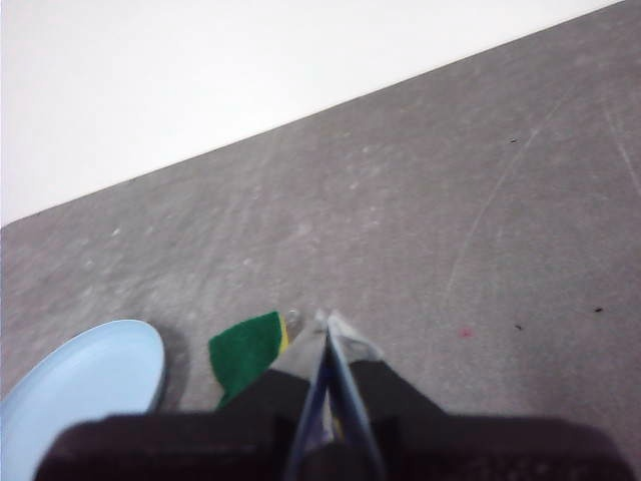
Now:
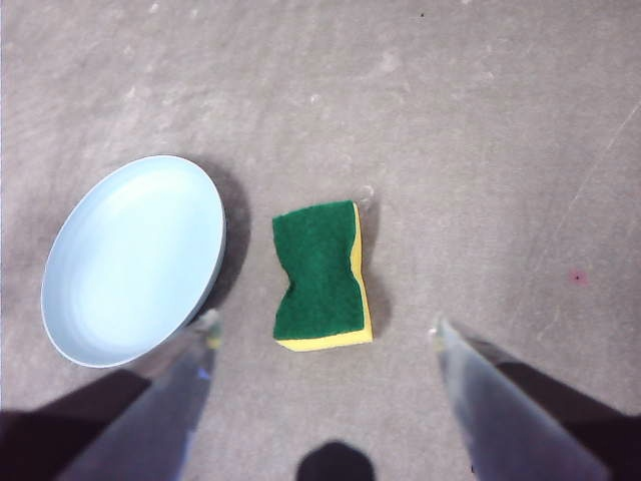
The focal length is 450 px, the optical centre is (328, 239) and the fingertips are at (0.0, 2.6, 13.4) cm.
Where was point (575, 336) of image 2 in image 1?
[475, 377]
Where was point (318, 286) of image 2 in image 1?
[250, 380]
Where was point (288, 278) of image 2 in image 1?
[223, 389]
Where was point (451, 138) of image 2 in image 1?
[354, 264]
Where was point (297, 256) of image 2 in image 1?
[231, 363]
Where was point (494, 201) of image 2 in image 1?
[392, 297]
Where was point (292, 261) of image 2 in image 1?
[226, 369]
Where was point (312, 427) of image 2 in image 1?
out of view
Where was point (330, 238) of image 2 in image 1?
[259, 342]
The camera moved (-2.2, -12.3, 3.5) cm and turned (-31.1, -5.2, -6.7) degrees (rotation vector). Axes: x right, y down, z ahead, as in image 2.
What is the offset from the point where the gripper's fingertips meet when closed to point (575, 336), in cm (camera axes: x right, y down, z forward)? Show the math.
In image 1: (475, 377)
Lens distortion: small
Corrected for the turn = (475, 377) rotated by (31.1, 5.2, 6.7) degrees = (515, 146)
Shift in y = 146 - 336 = -190 px
Pixels from centre = 146 - 239 = -93 px
Depth = (focal length * move down - pixels from centre * move ahead) / shift = (450 * (-12.3) - (-93) * 3.5) / (-190) = (-5535 - (-325.5)) / (-190) = -5209.5 / (-190) = 27.4 cm
Right of the camera ≈ 14.9 cm
Down from the camera ≈ 5.8 cm
Offset = (right, down, depth) - fingertips = (14.9, 5.8, 27.4) - (0.0, 2.6, 13.4) = (14.9, 3.2, 14.0) cm
Would the fingertips close on that exact spot? no
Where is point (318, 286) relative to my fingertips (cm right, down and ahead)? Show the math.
In image 1: (250, 380)
Lens distortion: small
Corrected for the turn = (250, 380) rotated by (31.1, 5.2, 6.7) degrees = (292, 122)
Shift in y = 122 - 286 = -164 px
Pixels from centre = 122 - 239 = -117 px
Depth = (focal length * move down - pixels from centre * move ahead) / shift = (450 * (-12.3) - (-117) * 3.5) / (-164) = (-5535 - (-409.5)) / (-164) = -5125.5 / (-164) = 31.3 cm
Right of the camera = (x - centre x) * depth / focal length = (318 - 328) * 31.3 / 450 = -0.7 cm
Down from the camera = (y - centre y) * depth / focal length = (286 - 239) * 31.3 / 450 = 3.3 cm
Offset = (right, down, depth) - fingertips = (-0.7, 3.3, 31.3) - (0.0, 2.6, 13.4) = (-0.7, 0.7, 17.9) cm
Would the fingertips close on that exact spot? no
